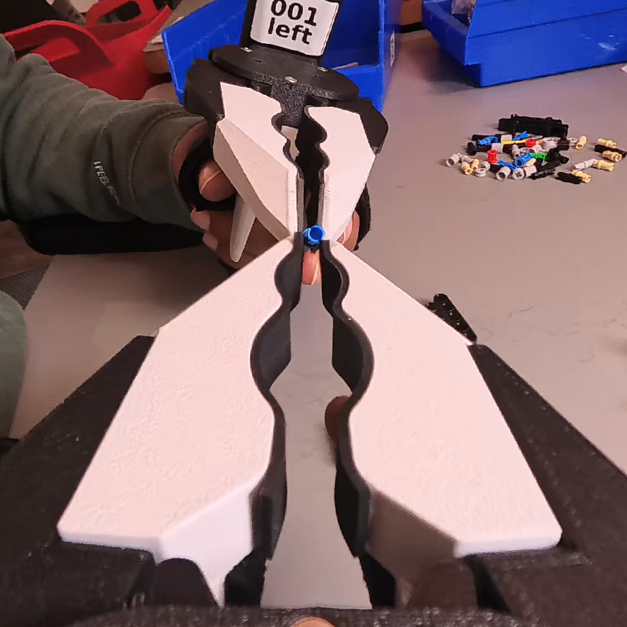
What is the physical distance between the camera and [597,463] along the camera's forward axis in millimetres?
74

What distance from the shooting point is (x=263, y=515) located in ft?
0.24

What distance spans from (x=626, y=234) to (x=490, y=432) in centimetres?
27.2

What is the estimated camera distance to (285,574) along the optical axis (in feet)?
0.60

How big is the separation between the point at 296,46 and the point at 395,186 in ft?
0.48

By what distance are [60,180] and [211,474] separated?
35.0 cm

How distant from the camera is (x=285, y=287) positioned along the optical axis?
0.378 ft

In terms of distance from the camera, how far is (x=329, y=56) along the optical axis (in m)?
0.69

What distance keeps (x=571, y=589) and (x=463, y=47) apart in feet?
1.72

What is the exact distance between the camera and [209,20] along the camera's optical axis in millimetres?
565

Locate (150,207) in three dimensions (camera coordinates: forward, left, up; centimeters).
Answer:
(34.2, 10.8, 7.1)

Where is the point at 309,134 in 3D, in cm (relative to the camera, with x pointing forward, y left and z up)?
(21.5, 0.2, 7.6)

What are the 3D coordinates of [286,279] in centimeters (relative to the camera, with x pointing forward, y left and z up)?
(11.7, 0.6, 0.8)

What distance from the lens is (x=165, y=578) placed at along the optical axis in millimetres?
60

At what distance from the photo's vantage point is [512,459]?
0.07 m

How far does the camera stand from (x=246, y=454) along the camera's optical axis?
0.245 feet
